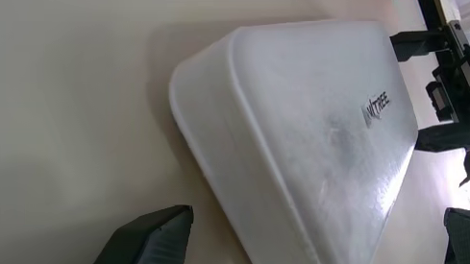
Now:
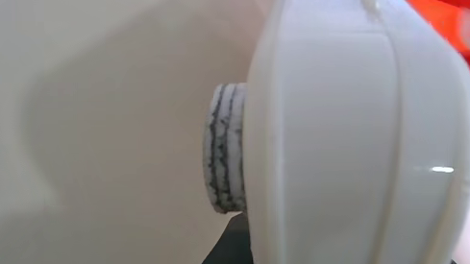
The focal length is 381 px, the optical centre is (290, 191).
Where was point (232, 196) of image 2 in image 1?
moved
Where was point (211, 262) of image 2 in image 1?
on the gripper
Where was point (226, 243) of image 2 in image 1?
on the gripper
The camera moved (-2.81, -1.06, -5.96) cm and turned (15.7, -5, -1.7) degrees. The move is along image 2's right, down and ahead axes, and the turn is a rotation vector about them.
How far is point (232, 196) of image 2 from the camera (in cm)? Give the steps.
Match in image 1: it moved, so can't triangulate
Depth ≈ 6.2 cm
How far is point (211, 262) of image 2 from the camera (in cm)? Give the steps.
Match in image 1: it moves with the camera, so can't triangulate
Depth ≈ 6.8 cm
